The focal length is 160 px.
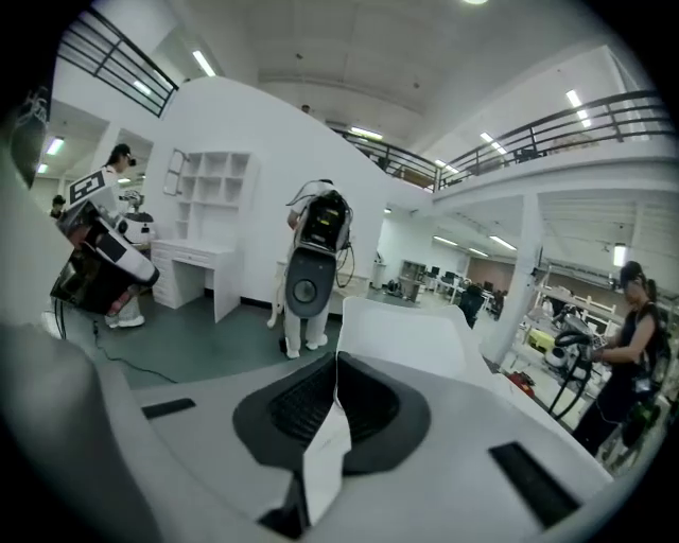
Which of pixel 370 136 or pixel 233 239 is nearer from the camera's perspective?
pixel 233 239

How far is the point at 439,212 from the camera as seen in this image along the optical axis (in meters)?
3.371

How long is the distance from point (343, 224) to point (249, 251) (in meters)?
1.398

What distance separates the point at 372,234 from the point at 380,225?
0.527 feet

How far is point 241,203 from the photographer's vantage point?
152.0cm

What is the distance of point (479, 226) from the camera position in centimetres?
360.9

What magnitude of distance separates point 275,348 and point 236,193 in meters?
1.761

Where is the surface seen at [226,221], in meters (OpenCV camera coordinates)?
(-1.373, -0.677, 1.677)

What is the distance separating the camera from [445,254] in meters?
5.624

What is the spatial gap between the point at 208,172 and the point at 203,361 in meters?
2.067

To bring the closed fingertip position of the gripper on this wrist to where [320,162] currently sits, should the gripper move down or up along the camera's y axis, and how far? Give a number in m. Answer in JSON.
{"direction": "up", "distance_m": 1.443}

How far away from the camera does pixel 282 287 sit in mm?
1683

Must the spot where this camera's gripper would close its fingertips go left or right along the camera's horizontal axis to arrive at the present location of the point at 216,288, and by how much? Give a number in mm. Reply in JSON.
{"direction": "left", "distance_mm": 1206}

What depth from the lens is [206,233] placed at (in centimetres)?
166.2

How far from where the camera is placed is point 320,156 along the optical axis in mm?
1700

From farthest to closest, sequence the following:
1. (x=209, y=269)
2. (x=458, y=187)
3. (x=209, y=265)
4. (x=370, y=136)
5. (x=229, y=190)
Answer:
(x=370, y=136), (x=458, y=187), (x=209, y=269), (x=229, y=190), (x=209, y=265)

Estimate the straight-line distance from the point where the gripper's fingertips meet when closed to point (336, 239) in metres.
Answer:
1.013

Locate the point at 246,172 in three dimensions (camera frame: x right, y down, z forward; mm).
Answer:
(-1003, -1134, 1430)

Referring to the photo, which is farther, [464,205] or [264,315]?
[464,205]

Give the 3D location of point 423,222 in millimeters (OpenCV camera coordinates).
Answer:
(2748, -1751, 4697)

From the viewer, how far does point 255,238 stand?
182.5 cm

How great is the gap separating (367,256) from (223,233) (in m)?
1.850

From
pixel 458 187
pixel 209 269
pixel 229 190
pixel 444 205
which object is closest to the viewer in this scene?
pixel 229 190

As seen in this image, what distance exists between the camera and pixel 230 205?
152.3cm

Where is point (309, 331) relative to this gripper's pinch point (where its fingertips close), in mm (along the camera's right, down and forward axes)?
(-269, 463, 1338)

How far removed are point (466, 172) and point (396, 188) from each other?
5.683ft

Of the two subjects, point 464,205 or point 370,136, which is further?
point 370,136
